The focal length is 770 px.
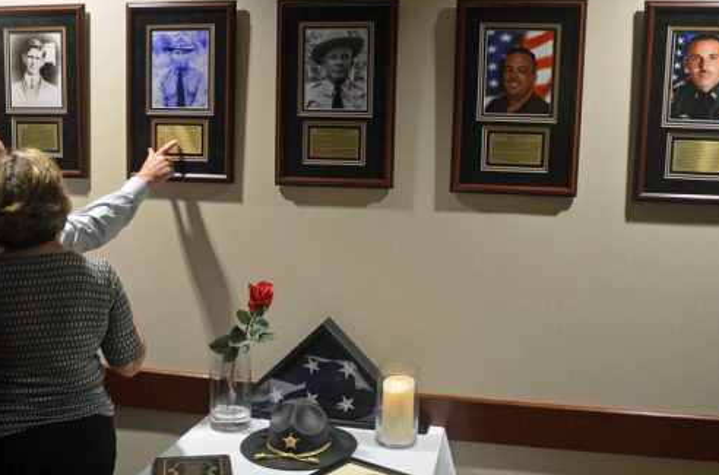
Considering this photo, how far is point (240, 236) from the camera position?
2.26 meters

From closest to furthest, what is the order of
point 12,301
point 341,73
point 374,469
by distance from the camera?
point 12,301 < point 374,469 < point 341,73

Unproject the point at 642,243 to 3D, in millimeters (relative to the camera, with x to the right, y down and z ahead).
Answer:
(747, 16, 2050)

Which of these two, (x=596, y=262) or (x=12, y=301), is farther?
(x=596, y=262)

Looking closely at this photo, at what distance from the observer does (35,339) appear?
1523mm

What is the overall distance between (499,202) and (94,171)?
1.20m

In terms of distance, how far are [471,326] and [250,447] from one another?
688 mm

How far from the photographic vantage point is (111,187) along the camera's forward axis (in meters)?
2.32

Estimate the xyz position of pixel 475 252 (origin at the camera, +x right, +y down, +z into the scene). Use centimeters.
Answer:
(32, 4, 213)

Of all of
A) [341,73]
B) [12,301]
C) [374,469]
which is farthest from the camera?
[341,73]

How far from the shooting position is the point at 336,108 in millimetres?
2147

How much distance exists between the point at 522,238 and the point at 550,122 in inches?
12.6

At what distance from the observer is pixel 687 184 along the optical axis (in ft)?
6.56

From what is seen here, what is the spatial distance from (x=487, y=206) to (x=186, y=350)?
1000mm

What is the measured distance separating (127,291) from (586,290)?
134cm

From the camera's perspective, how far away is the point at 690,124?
1987 mm

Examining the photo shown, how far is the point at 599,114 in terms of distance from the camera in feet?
6.68

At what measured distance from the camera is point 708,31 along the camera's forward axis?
1956 millimetres

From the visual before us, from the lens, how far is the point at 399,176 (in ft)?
7.05

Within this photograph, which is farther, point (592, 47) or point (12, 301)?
point (592, 47)

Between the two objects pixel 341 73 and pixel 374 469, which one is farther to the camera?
pixel 341 73

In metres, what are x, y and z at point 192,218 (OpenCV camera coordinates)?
(-0.50, -0.06, 2.28)

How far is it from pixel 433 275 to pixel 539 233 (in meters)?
0.31
